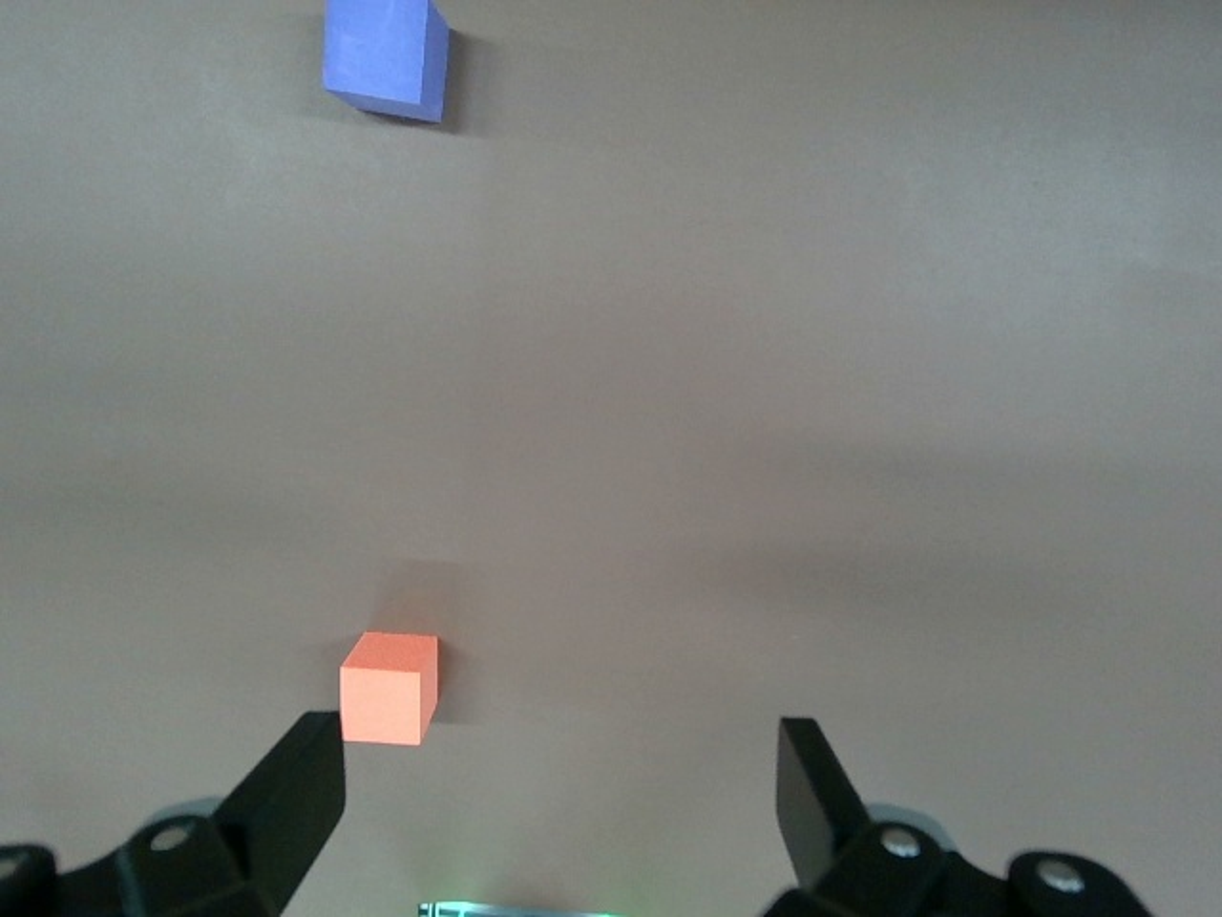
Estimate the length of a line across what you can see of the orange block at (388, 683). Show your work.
Real span ≈ 8.4 cm
Opposite edges: (385, 744), (392, 634)
Span in the image = sqrt((392 - 385)^2 + (744 - 634)^2) = 110 px
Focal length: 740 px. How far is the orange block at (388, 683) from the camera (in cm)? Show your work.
Distance = focal length * real span / span in the image = 740 * 8.4 / 110 = 56.5 cm
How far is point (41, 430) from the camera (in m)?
0.557
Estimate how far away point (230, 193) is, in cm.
51.5
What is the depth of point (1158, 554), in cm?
60.1
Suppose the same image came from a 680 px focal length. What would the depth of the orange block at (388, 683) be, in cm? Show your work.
Distance = focal length * real span / span in the image = 680 * 8.4 / 110 = 51.9 cm
